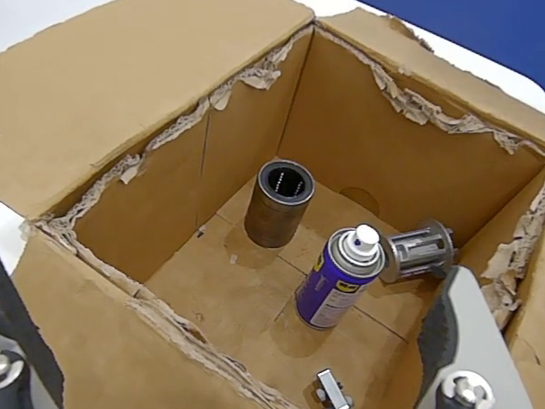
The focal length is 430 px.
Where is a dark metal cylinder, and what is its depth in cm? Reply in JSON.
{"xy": [283, 202], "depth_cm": 35.8}
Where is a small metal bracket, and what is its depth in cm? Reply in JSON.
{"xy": [334, 395], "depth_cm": 32.5}
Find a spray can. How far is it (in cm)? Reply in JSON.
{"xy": [337, 278], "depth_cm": 31.4}
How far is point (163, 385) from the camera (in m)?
0.18
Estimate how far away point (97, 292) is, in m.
0.20
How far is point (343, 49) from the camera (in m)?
0.36
